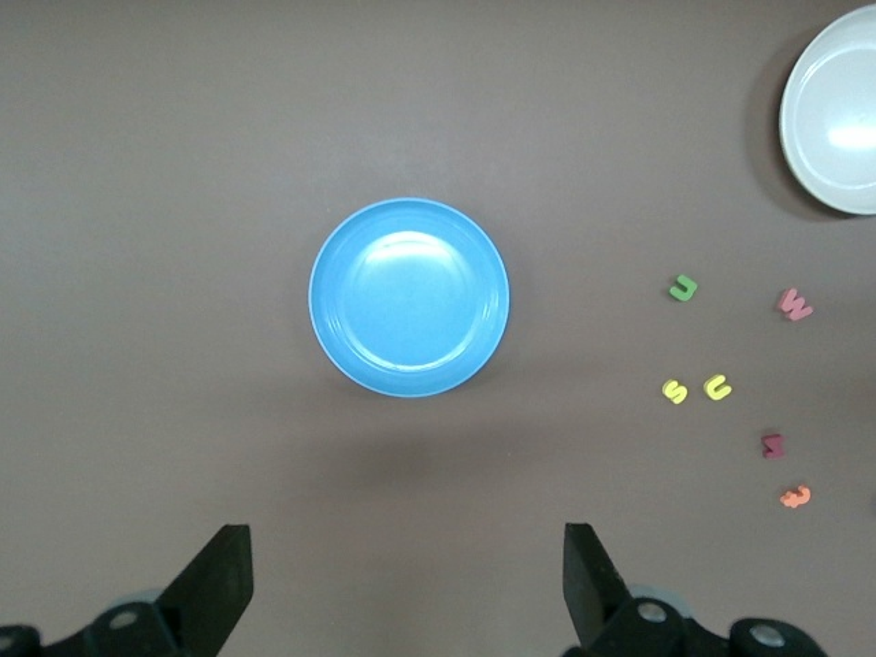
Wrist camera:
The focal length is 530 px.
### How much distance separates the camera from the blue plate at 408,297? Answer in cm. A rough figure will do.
54 centimeters.

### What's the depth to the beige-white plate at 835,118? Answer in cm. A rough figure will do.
54 centimeters.

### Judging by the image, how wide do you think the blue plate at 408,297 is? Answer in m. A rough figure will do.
0.20 meters.

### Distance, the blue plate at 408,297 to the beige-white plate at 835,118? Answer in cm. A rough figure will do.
47 centimeters.

